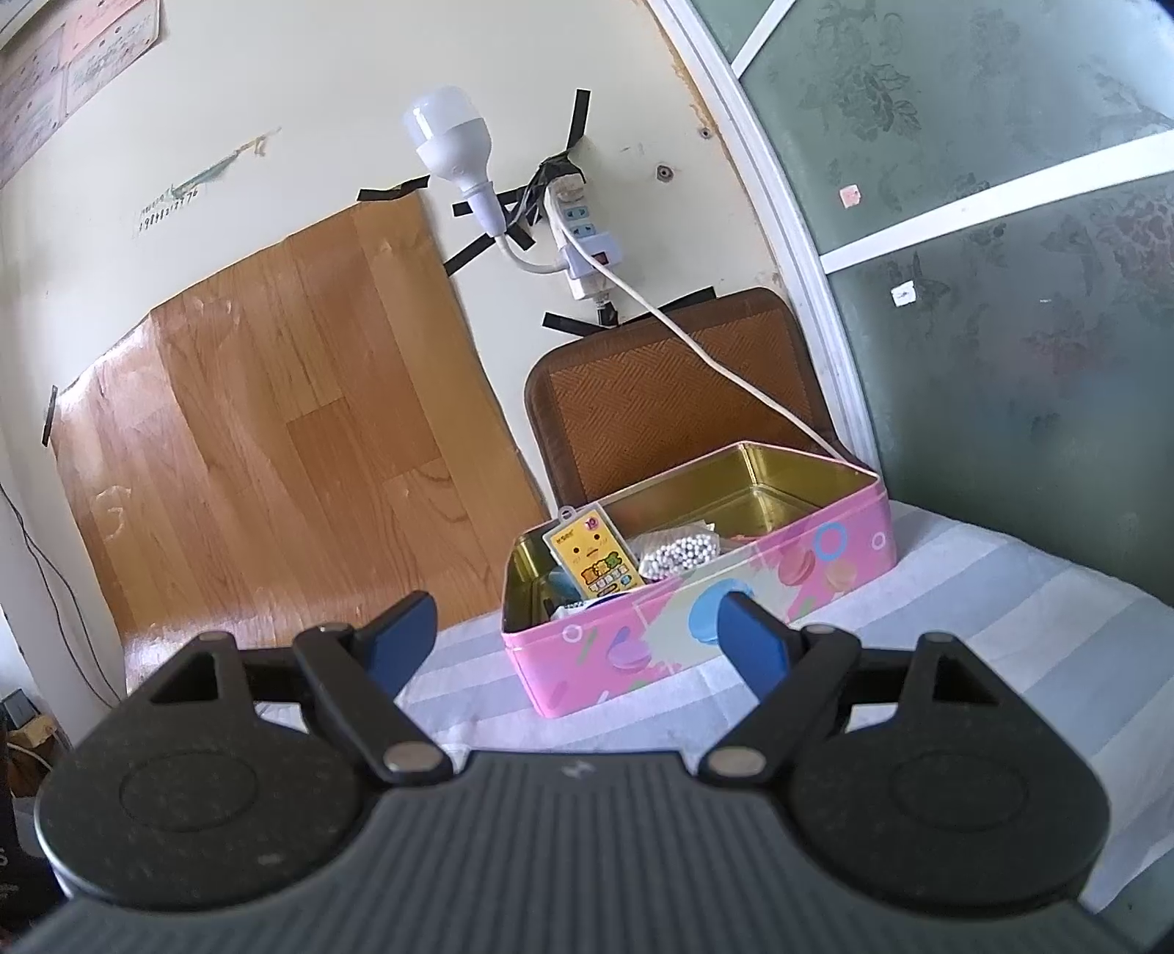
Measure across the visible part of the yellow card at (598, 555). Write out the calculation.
True size ~ 4.6 cm
Edge pixels: (569, 574), (622, 541)
Size in the image = sqrt((622 - 569)**2 + (574 - 541)**2) = 62 px
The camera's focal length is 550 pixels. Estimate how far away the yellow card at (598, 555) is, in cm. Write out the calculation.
Distance = focal length * true size / size in the image = 550 * 4.6 / 62 = 40.8 cm
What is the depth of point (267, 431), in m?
0.551
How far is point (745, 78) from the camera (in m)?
0.460
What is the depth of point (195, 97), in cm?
48.4
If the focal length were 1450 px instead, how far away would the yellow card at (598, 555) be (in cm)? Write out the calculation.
Distance = focal length * true size / size in the image = 1450 * 4.6 / 62 = 107.6 cm
